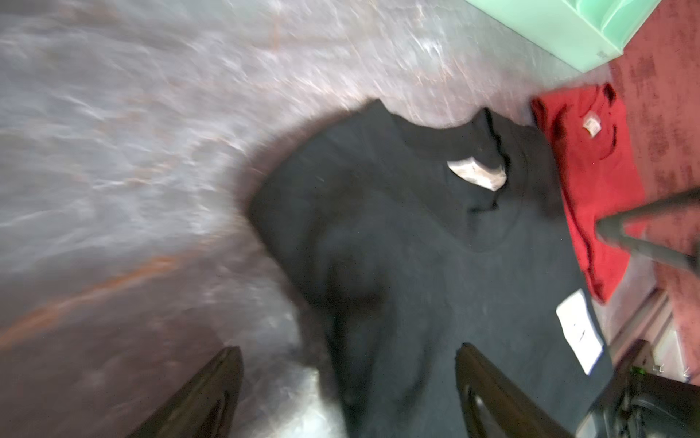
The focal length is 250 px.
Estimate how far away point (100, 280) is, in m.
0.09
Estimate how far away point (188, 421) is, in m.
0.07
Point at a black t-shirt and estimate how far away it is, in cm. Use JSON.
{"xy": [426, 263], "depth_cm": 14.5}
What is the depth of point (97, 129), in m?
0.09
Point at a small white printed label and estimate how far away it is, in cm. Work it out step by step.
Pixel: (582, 336)
Edge pixels: (567, 297), (593, 366)
Size in the image = √((593 − 567)² + (366 − 297)²) = 74 px
True size ≈ 7.3 cm
Depth = focal length × true size / size in the image = 250 × 7.3 / 74 = 24.7 cm
